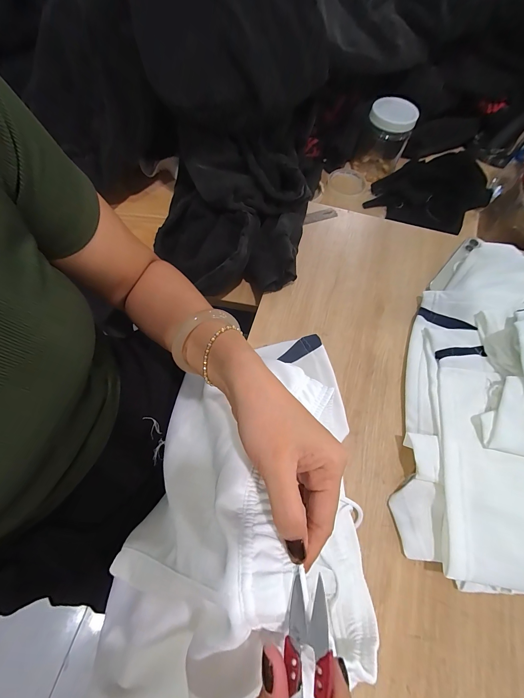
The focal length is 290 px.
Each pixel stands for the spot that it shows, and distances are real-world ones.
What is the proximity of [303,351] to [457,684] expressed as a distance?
0.39m

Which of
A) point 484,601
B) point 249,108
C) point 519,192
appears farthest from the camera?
point 519,192

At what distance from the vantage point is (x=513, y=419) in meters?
0.33

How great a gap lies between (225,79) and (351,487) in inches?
23.62

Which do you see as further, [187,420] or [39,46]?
[39,46]

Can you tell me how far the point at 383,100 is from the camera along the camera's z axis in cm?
58.2

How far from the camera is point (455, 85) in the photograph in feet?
2.13

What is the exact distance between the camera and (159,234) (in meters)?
0.49

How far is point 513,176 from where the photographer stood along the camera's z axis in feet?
2.04

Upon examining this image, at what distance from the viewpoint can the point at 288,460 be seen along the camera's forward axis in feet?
0.58

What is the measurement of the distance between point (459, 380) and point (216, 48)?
1.850 ft

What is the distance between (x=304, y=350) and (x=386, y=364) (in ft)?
0.43

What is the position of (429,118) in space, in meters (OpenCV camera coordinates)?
(0.390, -0.536, 0.667)

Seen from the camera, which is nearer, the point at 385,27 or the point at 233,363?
the point at 233,363

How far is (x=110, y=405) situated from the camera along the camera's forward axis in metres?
0.33

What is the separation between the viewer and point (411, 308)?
1.553 feet

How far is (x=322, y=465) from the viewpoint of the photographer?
0.18 meters

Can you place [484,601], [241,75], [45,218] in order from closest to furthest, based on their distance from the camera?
[45,218]
[484,601]
[241,75]

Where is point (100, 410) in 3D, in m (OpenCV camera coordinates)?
(-0.177, 0.067, 0.315)

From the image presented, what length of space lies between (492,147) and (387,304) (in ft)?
2.13

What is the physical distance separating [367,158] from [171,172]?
0.46m

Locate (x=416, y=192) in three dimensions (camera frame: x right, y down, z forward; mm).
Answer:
(326, -331, 607)

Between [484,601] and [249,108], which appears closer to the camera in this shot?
[484,601]
